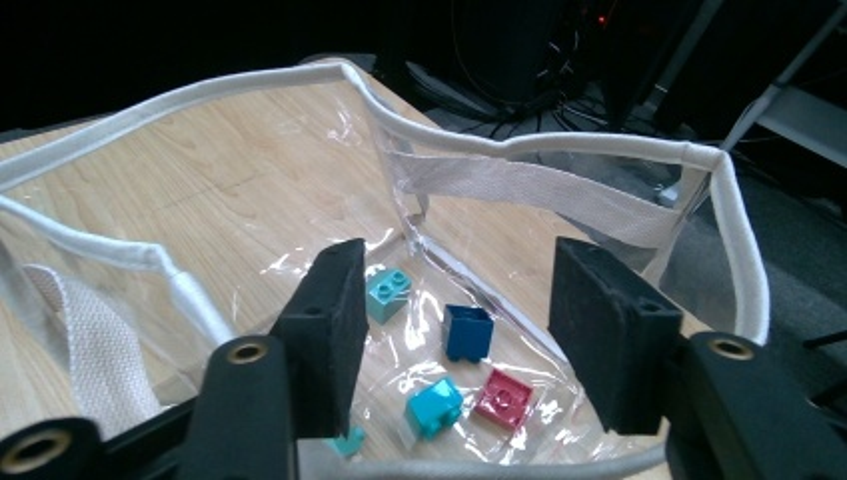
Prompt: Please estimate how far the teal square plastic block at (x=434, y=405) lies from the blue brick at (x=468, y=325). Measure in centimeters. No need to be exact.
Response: approximately 6 centimeters

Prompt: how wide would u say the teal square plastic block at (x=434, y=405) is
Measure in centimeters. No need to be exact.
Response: approximately 4 centimeters

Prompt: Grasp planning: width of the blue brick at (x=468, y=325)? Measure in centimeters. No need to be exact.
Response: approximately 3 centimeters

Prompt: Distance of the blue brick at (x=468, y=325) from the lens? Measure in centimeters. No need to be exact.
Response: approximately 31 centimeters

